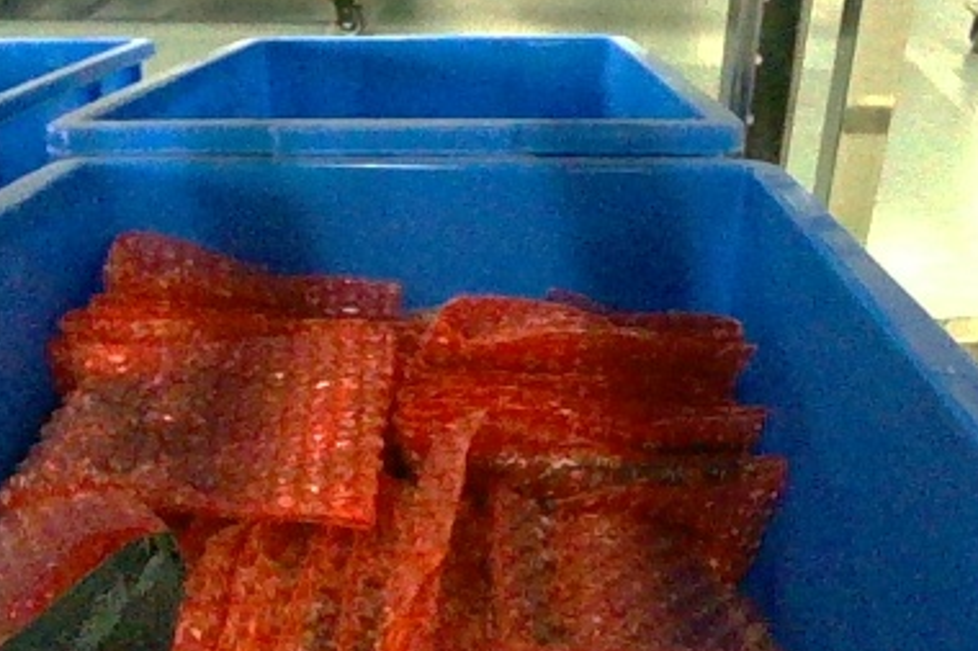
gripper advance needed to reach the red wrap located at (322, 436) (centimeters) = 23.2
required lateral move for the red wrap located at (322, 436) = left
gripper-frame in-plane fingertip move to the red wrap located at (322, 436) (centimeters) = 7.6 to the left / 15.4 down
